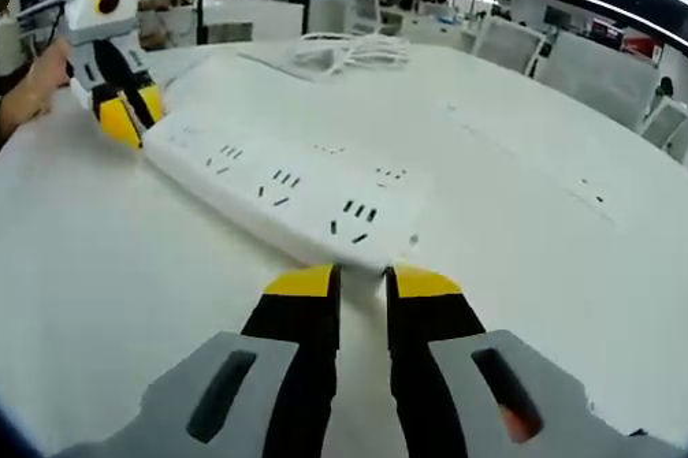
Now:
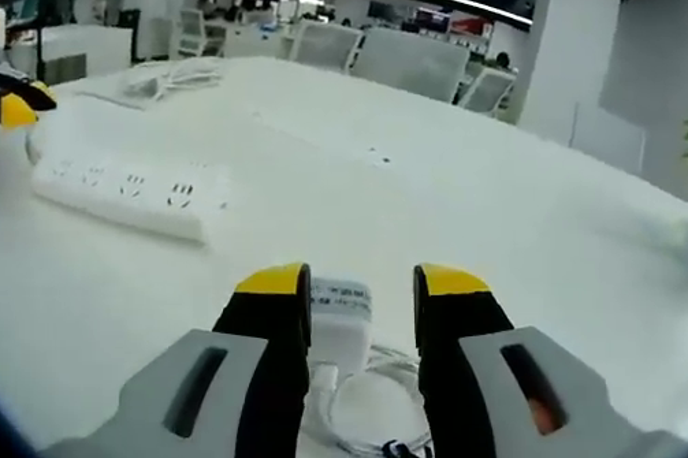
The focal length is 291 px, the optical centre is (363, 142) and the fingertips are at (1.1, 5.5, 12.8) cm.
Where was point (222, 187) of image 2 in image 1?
[415, 213]
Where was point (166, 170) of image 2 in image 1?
[336, 174]
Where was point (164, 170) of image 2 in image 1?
[334, 174]
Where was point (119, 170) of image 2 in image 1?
[265, 160]
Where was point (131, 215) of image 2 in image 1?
[269, 230]
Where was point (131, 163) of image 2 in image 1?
[286, 150]
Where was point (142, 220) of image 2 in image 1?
[285, 243]
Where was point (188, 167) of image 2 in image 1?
[371, 175]
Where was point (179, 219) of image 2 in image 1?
[346, 258]
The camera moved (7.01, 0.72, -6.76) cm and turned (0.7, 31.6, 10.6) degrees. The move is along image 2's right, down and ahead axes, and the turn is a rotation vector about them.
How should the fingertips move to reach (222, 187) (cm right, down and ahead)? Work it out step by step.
In image 1: (415, 213)
Lens distortion: too large to triangulate
Depth by eye ≈ 23.3 cm
Right of the camera ≈ -12.5 cm
Down from the camera ≈ 4.0 cm
Offset = (right, down, depth) - fingertips = (-12.5, 4.0, 23.3) - (1.1, 5.5, 12.8) = (-13.6, -1.5, 10.5) cm
Would the fingertips close on that exact spot? no
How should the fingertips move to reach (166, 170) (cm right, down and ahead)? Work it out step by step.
In image 1: (336, 174)
Lens distortion: too large to triangulate
Depth by eye ≈ 20.7 cm
Right of the camera ≈ -16.9 cm
Down from the camera ≈ 2.4 cm
Offset = (right, down, depth) - fingertips = (-16.9, 2.4, 20.7) - (1.1, 5.5, 12.8) = (-18.0, -3.1, 7.9) cm
Would the fingertips close on that exact spot? no
